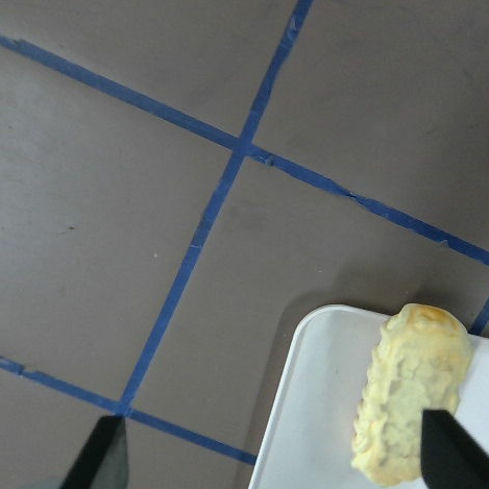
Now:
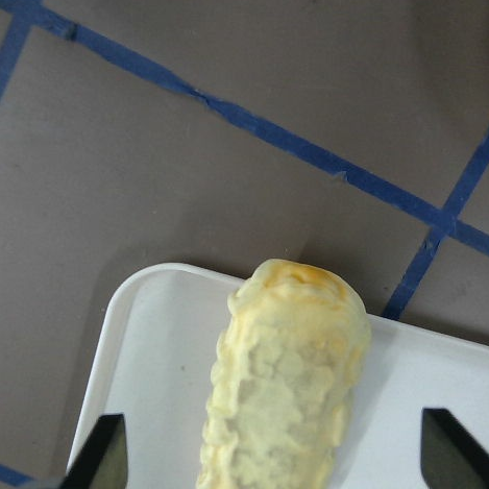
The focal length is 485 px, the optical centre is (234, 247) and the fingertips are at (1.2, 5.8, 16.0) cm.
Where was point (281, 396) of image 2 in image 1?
[417, 389]
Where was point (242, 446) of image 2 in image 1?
[390, 421]
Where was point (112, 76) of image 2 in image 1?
[295, 186]
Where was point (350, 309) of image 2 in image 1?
[461, 335]
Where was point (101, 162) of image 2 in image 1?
[286, 240]
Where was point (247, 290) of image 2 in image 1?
[396, 325]
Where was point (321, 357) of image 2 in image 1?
[444, 365]
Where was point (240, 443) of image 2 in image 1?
[388, 419]
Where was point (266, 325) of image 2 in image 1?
[409, 347]
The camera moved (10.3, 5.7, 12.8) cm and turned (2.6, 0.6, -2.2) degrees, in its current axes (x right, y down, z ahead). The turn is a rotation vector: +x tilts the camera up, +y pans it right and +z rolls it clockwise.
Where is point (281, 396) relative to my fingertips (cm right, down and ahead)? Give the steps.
In image 1: (417, 389)
Lens distortion: small
Corrected for the turn = (417, 389) rotated by (-2.6, -0.6, 2.2) degrees = (408, 420)
Disparity in x = 408 - 281 = 127 px
Pixels from centre = 408 - 234 = 174 px
Depth = (focal length * move right - pixels from centre * move ahead) / disparity = (485 * 10.3 - 174 * 12.8) / 127 = (4995.5 - 2227.2) / 127 = 2768.3 / 127 = 21.8 cm
Right of the camera = (x - centre x) * depth / focal length = (281 - 234) * 21.8 / 485 = 2.1 cm
Down from the camera = (y - centre y) * depth / focal length = (396 - 247) * 21.8 / 485 = 6.7 cm
Offset = (right, down, depth) - fingertips = (2.1, 6.7, 21.8) - (1.2, 5.8, 16.0) = (0.9, 0.9, 5.8) cm
Between the fingers? no
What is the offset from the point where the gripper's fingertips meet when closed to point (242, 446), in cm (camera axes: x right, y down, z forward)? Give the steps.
In image 1: (390, 421)
Lens distortion: small
Corrected for the turn = (390, 421) rotated by (-2.6, -0.6, 2.2) degrees = (380, 452)
Disparity in x = 380 - 242 = 138 px
Pixels from centre = 380 - 234 = 146 px
Depth = (focal length * move right - pixels from centre * move ahead) / disparity = (485 * 10.3 - 146 * 12.8) / 138 = (4995.5 - 1868.8) / 138 = 3126.7 / 138 = 22.7 cm
Right of the camera = (x - centre x) * depth / focal length = (242 - 234) * 22.7 / 485 = 0.4 cm
Down from the camera = (y - centre y) * depth / focal length = (446 - 247) * 22.7 / 485 = 9.3 cm
Offset = (right, down, depth) - fingertips = (0.4, 9.3, 22.7) - (1.2, 5.8, 16.0) = (-0.8, 3.5, 6.7) cm
Between the fingers? no
